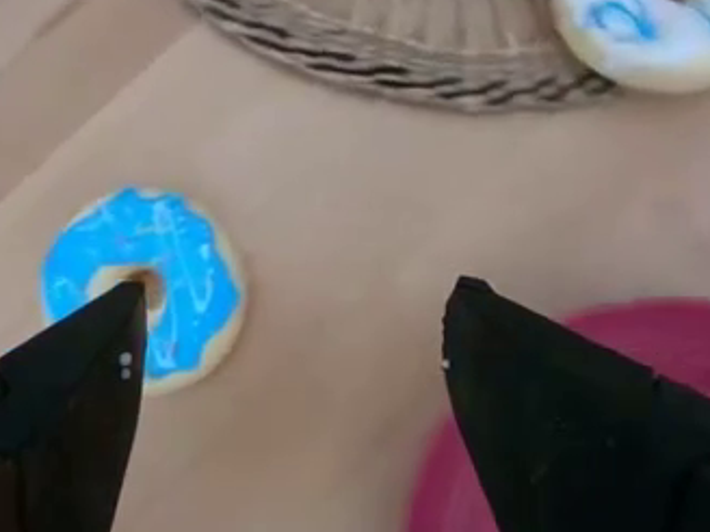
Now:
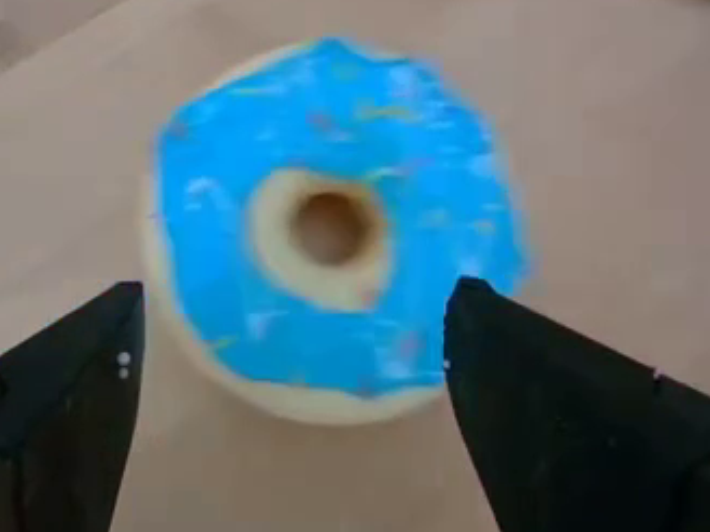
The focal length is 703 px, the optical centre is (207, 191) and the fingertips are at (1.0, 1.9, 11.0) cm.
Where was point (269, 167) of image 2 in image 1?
[96, 267]
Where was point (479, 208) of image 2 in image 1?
[205, 273]
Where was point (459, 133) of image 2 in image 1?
[191, 234]
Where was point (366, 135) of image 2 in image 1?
[143, 242]
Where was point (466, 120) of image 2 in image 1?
[195, 225]
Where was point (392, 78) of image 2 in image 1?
[156, 208]
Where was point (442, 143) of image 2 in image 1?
[184, 241]
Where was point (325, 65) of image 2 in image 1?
[120, 207]
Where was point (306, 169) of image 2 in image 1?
[115, 265]
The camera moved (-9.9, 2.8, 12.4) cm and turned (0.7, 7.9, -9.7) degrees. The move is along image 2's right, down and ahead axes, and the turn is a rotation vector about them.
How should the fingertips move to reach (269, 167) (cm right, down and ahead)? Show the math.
In image 1: (96, 267)
Lens distortion: small
Without the rotation = (96, 267) rotated by (-0.7, -7.9, 9.7) degrees = (-19, 249)
Disparity in x = -19 - 269 = -288 px
Pixels from centre = -19 - 207 = -226 px
Depth = (focal length * move right - pixels from centre * move ahead) / disparity = (703 * (-9.9) - (-226) * 12.4) / (-288) = (-6959.7 - (-2802.4)) / (-288) = -4157.3 / (-288) = 14.4 cm
Right of the camera = (x - centre x) * depth / focal length = (269 - 207) * 14.4 / 703 = 1.3 cm
Down from the camera = (y - centre y) * depth / focal length = (167 - 191) * 14.4 / 703 = -0.5 cm
From the fingertips = (right, down, depth) - fingertips = (1.3, -0.5, 14.4) - (1.0, 1.9, 11.0) = (0.3, -2.4, 3.4) cm
Between the fingers? no
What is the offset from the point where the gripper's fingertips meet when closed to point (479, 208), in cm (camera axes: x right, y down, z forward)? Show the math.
In image 1: (205, 273)
Lens distortion: small
Without the rotation = (205, 273) rotated by (-0.7, -7.9, 9.7) degrees = (93, 273)
Disparity in x = 93 - 479 = -386 px
Pixels from centre = 93 - 207 = -114 px
Depth = (focal length * move right - pixels from centre * move ahead) / disparity = (703 * (-9.9) - (-114) * 12.4) / (-386) = (-6959.7 - (-1413.6)) / (-386) = -5546.1 / (-386) = 14.4 cm
Right of the camera = (x - centre x) * depth / focal length = (479 - 207) * 14.4 / 703 = 5.6 cm
Down from the camera = (y - centre y) * depth / focal length = (208 - 191) * 14.4 / 703 = 0.3 cm
From the fingertips = (right, down, depth) - fingertips = (5.6, 0.3, 14.4) - (1.0, 1.9, 11.0) = (4.6, -1.6, 3.4) cm
Between the fingers? no
